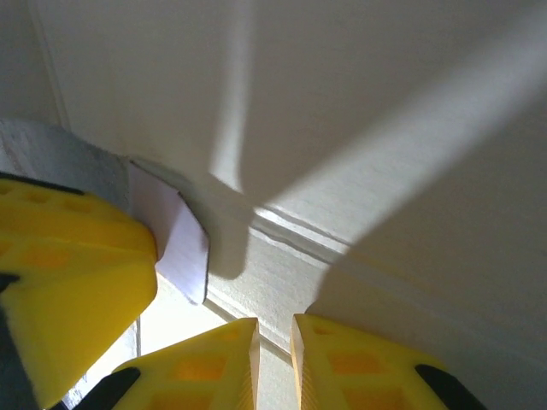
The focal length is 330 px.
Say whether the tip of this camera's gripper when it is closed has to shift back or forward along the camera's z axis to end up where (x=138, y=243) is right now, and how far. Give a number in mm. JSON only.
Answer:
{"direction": "forward", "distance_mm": 26}

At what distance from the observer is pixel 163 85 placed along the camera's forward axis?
0.342ft

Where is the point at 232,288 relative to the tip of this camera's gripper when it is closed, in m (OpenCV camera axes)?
(-0.015, -0.008, 0.015)

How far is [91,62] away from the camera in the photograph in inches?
4.93

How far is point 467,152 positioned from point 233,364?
60 mm

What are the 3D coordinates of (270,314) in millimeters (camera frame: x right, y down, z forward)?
(-1, 33, 101)

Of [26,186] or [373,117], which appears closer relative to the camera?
[373,117]

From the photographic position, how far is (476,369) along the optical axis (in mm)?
69

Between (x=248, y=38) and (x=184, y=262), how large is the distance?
76 millimetres

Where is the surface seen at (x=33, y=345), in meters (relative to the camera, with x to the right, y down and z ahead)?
(-0.056, 0.032, 0.076)

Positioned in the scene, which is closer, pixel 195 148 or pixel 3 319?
pixel 3 319

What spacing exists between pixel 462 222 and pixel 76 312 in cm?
9.1

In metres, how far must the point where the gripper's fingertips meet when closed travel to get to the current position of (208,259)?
0.034

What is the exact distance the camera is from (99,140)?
135 mm

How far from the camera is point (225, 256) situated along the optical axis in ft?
0.349

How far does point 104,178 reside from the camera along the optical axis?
140 millimetres

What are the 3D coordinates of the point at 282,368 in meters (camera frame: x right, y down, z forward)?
(0.002, 0.051, 0.104)

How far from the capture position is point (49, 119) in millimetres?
158

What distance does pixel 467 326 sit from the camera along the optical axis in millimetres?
68

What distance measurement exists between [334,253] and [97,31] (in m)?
0.114

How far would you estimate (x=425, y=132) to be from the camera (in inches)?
2.51

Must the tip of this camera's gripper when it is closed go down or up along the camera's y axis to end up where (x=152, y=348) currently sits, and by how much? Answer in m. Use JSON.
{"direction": "down", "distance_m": 0.030}

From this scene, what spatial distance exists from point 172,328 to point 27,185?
0.076 metres

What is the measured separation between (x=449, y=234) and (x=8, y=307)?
0.093 metres

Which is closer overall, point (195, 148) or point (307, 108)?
point (307, 108)
